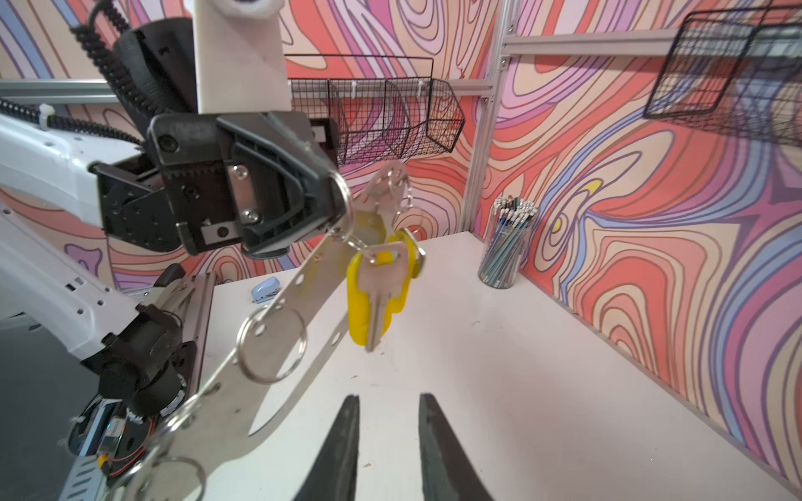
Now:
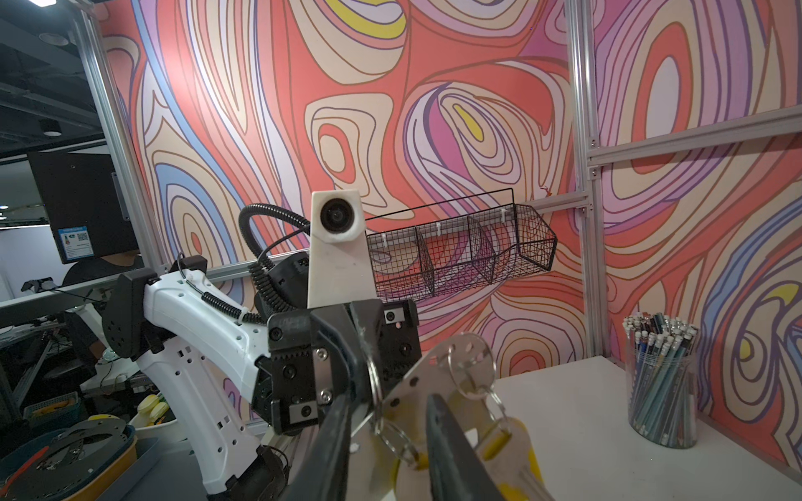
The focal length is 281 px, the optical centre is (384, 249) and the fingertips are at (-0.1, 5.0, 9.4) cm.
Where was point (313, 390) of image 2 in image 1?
[231, 210]
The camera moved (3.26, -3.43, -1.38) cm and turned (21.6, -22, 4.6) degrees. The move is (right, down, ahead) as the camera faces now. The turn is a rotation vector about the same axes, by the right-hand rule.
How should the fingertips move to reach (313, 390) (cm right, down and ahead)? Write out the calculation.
In image 1: (231, 210)
Lens distortion: small, but non-square pixels can throw off triangulation
Depth ≈ 18.2 cm
Right of the camera ≈ -4.6 cm
Down from the camera ≈ 8.5 cm
Offset = (right, down, depth) - fingertips = (-4.6, 8.5, 18.2) - (-0.1, 5.0, 9.4) = (-4.5, 3.5, 8.8) cm
If I closed now, would that point be between the fingertips? no
